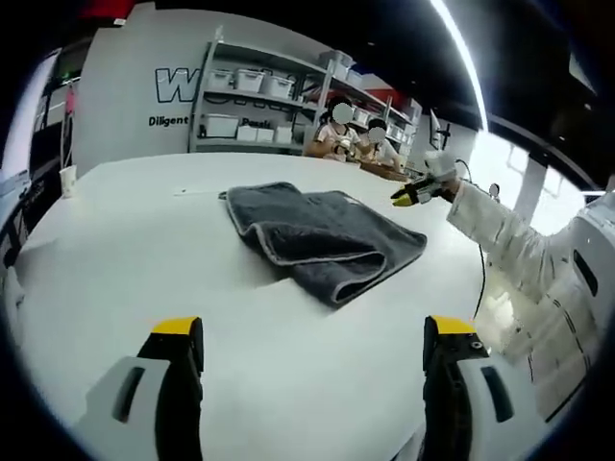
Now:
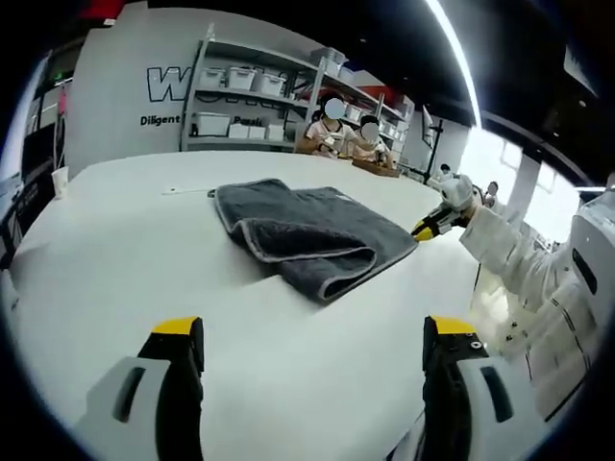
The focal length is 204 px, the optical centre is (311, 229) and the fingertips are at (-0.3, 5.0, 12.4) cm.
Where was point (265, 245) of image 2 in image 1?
[279, 249]
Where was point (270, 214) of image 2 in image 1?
[283, 218]
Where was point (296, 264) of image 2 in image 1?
[308, 268]
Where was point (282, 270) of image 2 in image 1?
[294, 273]
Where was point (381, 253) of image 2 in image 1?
[391, 257]
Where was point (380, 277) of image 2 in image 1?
[389, 281]
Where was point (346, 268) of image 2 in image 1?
[357, 272]
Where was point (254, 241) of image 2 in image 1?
[268, 244]
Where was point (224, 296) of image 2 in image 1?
[234, 298]
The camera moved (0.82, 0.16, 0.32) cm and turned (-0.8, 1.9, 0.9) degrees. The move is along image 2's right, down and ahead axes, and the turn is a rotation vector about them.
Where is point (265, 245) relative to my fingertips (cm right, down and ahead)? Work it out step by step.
Match in image 1: (279, 249)
Lens distortion: small
With the camera's turn undone = (279, 249) rotated by (0.8, -1.9, -0.9) degrees = (272, 247)
Shift in x = 272 − 265 = 7 px, too small to triangulate
Estimated depth ≈ 24.5 cm
Right of the camera ≈ -5.7 cm
Down from the camera ≈ 2.0 cm
Offset = (right, down, depth) − fingertips = (-5.7, 2.0, 24.5) − (-0.3, 5.0, 12.4) = (-5.4, -3.0, 12.1) cm
Would closing now pinch that exact spot? no
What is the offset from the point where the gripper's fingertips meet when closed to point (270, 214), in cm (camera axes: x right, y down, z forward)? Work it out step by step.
Match in image 1: (283, 218)
Lens distortion: small
With the camera's turn undone = (283, 218) rotated by (0.8, -1.9, -0.9) degrees = (276, 216)
Shift in x = 276 − 270 = 6 px, too small to triangulate
Estimated depth ≈ 36.9 cm
Right of the camera ≈ -7.6 cm
Down from the camera ≈ -2.8 cm
Offset = (right, down, depth) − fingertips = (-7.6, -2.8, 36.9) − (-0.3, 5.0, 12.4) = (-7.3, -7.8, 24.5) cm
Would closing now pinch that exact spot? no
